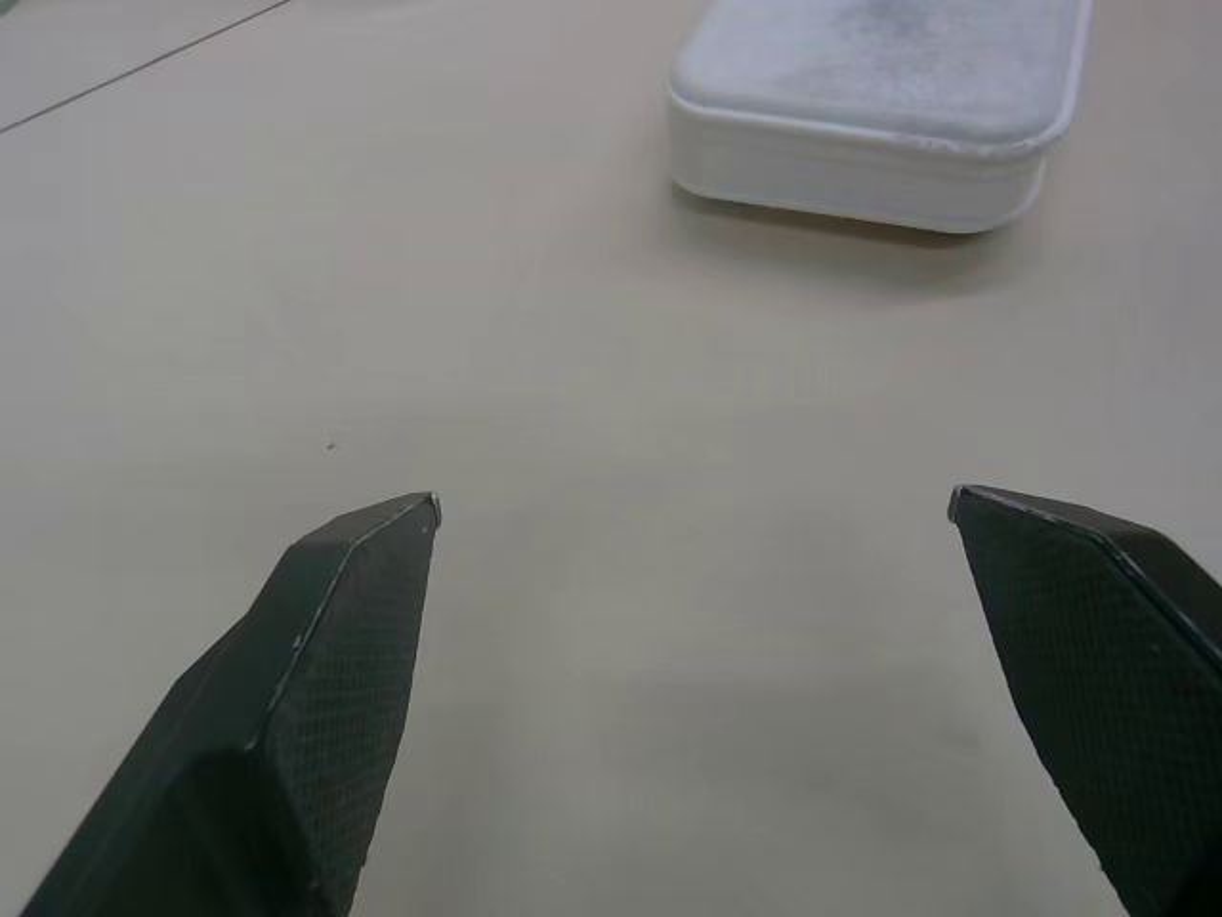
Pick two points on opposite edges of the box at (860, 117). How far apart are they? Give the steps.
Actual span ≈ 7.8 cm
Opposite edges: (669, 117), (1072, 117)
Apparent span = 1072 - 669 = 403 px
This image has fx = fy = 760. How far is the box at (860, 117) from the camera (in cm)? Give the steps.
Distance from the camera = focal length * actual span / apparent span = 760 * 7.8 / 403 = 14.7 cm
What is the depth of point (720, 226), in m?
0.176
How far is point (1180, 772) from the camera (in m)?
0.061
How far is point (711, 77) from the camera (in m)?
0.156
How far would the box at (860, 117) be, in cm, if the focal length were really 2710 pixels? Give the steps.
Distance from the camera = focal length * actual span / apparent span = 2710 * 7.8 / 403 = 52.5 cm
